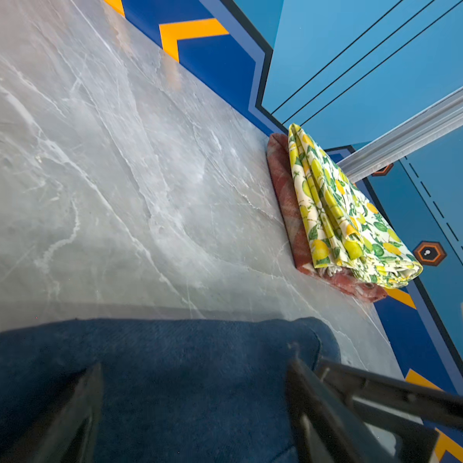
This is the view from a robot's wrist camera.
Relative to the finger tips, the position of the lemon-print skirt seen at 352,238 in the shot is higher.
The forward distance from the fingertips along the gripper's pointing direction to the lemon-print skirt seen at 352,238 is 18.9 cm.
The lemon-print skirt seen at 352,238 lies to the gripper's right.
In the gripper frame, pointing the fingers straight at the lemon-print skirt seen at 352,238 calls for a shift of 17.8 cm to the right and 5.2 cm down.
